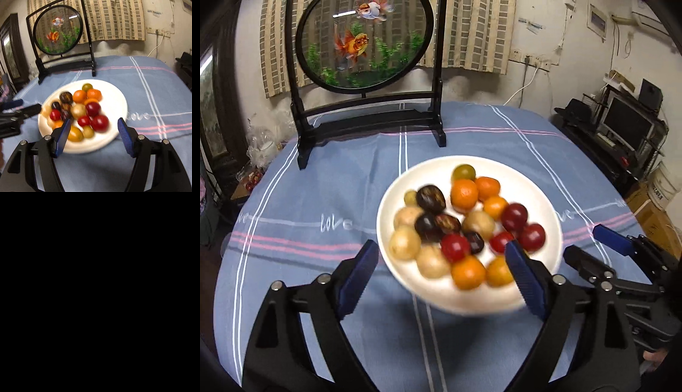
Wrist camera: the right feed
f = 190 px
Of the black stand @ [371, 120] and the striped tablecloth @ [305, 196], the camera is farther from the black stand.
The distance between the lens and the white plate @ [531, 187] is 28.4 centimeters.
